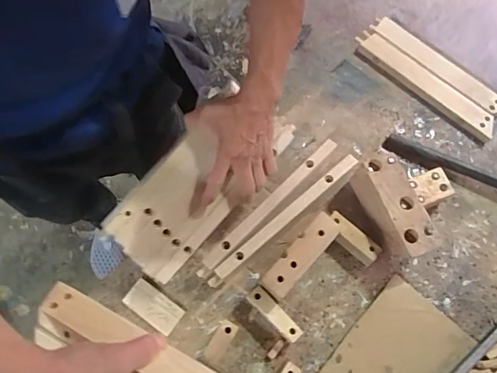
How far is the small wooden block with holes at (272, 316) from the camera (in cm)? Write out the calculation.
Opposite edges: (251, 291), (298, 339)
True size ~ 10.1 cm
Apparent size = sqrt((298 - 251)**2 + (339 - 291)**2) = 67 px
Focal length ~ 430 px
Depth = focal length * true size / apparent size = 430 * 10.1 / 67 = 64.8 cm
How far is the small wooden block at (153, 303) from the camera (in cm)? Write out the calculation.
Opposite edges: (130, 289), (176, 325)
True size ~ 9.0 cm
Apparent size = sqrt((176 - 130)**2 + (325 - 289)**2) = 58 px
Depth = focal length * true size / apparent size = 430 * 9.0 / 58 = 66.7 cm
